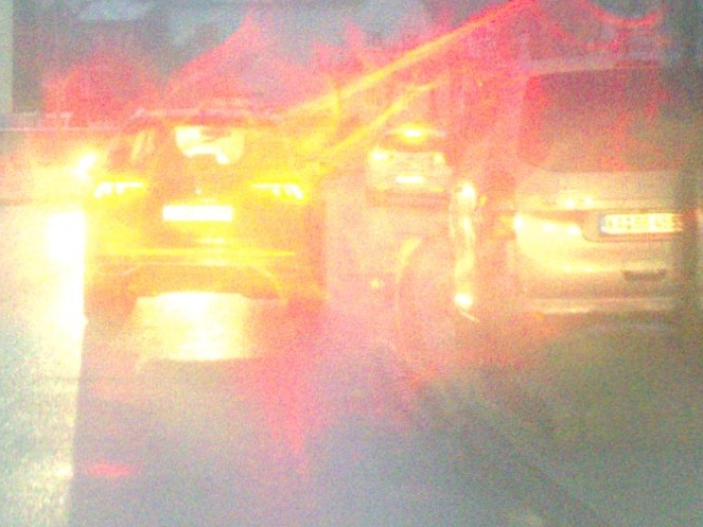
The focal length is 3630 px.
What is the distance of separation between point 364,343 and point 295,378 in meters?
0.56

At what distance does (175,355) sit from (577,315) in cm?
592

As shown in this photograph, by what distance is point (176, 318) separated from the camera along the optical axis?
2654 cm

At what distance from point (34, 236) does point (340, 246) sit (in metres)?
2.24

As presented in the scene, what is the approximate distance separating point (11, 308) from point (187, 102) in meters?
1.97

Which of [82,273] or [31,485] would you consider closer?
[31,485]

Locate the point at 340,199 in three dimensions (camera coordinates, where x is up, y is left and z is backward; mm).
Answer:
(459, 81, -26609)

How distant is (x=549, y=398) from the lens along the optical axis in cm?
1885

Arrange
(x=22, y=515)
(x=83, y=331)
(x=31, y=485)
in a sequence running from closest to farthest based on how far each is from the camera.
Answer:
1. (x=22, y=515)
2. (x=31, y=485)
3. (x=83, y=331)

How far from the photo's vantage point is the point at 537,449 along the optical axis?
683 inches

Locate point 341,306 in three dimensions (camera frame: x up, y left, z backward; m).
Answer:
(-0.31, 0.07, -26.58)

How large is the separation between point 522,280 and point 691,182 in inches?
44.6

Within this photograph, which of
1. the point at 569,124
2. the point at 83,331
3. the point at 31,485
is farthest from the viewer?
the point at 83,331

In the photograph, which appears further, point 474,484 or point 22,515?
point 474,484

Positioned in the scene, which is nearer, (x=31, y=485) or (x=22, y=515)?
(x=22, y=515)

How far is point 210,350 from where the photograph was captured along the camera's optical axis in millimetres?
26506

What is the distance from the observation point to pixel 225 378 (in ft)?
87.4

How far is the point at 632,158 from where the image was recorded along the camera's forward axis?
69.6ft

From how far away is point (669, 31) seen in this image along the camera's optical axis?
18172 mm

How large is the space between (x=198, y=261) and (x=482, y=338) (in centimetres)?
561

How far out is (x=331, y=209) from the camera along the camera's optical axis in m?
26.7

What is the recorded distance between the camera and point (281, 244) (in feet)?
87.2

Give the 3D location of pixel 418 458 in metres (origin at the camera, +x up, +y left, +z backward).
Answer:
(-0.90, -0.31, -16.87)
